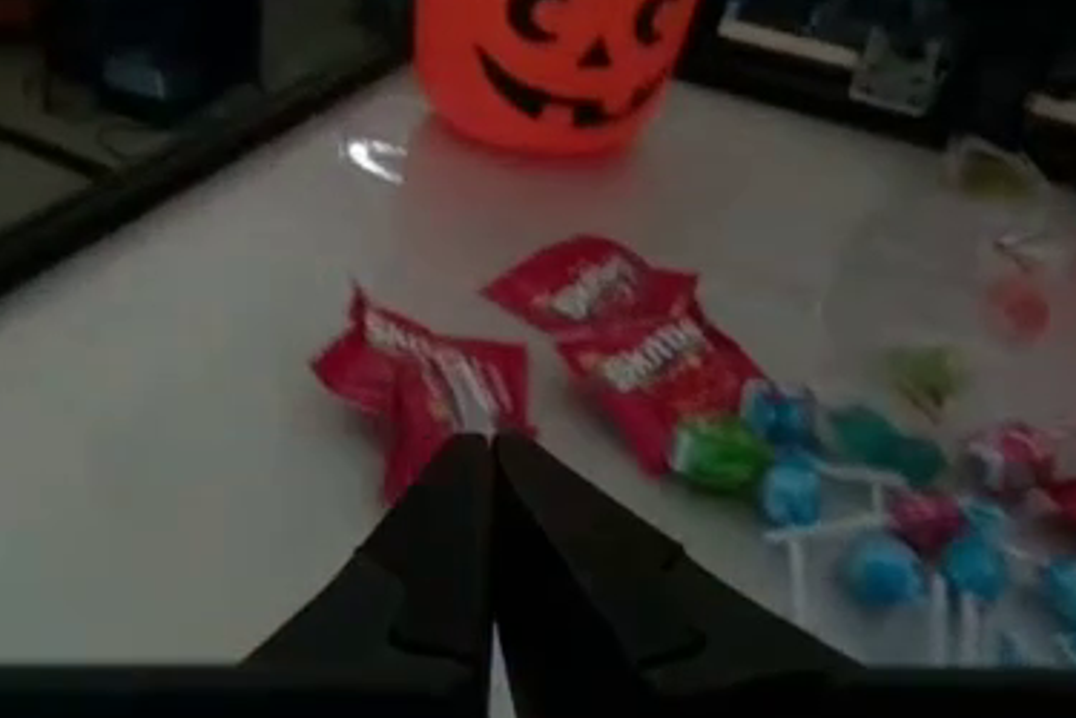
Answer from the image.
Input: In the real world, how wide is the green candy at <724, 458>? [centimetres]
Output: 3.5
Input: Not the pixel distance, the real one: how far is the green candy at <724, 458> from the red packet at <583, 282>? [centimetres]
Output: 12.9
